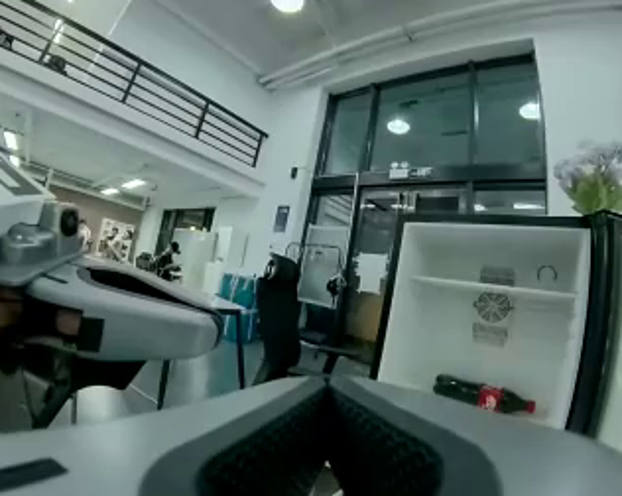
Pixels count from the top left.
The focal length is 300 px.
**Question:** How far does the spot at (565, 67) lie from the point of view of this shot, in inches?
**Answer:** 99.2 in

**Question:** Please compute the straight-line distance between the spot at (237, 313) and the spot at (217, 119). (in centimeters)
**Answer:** 360.1 cm

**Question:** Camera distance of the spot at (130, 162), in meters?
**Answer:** 4.378 m

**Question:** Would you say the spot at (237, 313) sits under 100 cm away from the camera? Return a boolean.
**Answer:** false

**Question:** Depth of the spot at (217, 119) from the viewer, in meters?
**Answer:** 4.517 m

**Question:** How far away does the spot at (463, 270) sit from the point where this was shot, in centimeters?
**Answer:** 73.9 cm

